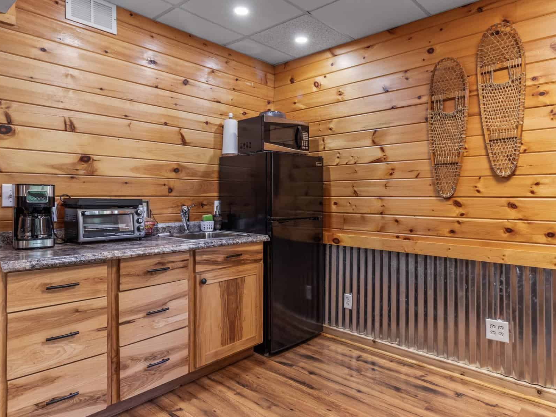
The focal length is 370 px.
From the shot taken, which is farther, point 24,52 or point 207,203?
point 207,203

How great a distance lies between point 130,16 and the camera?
2.66m

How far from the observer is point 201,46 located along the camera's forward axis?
10.1 feet

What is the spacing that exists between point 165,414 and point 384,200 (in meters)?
2.05

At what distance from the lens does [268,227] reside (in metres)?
2.77

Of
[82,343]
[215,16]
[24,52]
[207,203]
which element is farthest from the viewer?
[207,203]

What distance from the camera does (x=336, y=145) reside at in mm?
3182

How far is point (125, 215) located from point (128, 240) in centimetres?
16

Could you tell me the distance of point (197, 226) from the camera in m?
3.06

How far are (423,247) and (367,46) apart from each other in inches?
65.1

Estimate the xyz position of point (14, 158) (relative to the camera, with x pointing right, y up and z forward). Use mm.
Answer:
(-1532, 290, 2201)

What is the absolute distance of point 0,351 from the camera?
1.62m

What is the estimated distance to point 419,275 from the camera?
2664 millimetres

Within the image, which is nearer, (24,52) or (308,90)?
(24,52)

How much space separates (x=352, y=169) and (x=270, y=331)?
146 centimetres

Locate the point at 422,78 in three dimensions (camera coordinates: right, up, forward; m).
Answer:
(1.05, 0.94, 2.63)

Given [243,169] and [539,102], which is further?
[243,169]

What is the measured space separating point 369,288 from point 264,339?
3.03 feet

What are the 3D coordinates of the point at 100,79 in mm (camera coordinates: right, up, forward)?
(-1195, 871, 2533)

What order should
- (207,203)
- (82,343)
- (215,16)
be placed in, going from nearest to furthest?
(82,343), (215,16), (207,203)

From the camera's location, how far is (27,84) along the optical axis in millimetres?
2240

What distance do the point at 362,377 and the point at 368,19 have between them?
252 cm

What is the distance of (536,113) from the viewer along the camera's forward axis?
2.15 m
